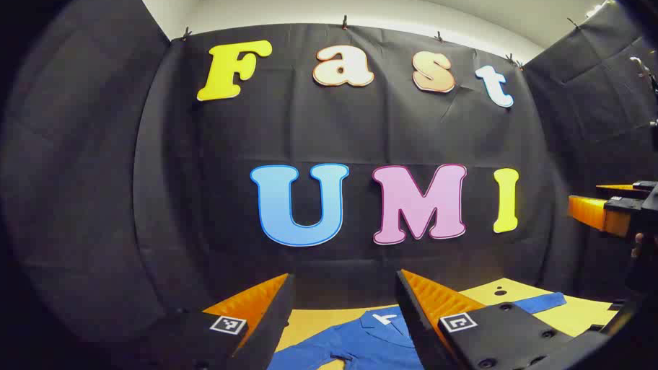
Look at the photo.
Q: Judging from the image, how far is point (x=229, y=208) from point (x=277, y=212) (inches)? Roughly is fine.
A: About 8in.
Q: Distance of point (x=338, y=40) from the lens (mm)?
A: Roughly 858mm from the viewpoint.
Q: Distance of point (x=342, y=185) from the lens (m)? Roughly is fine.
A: Point (x=342, y=185) sits about 0.79m away.
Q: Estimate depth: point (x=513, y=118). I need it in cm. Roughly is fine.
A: About 80cm from the camera.
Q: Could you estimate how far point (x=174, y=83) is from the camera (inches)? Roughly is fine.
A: Looks like 32in.
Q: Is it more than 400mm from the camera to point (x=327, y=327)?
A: yes
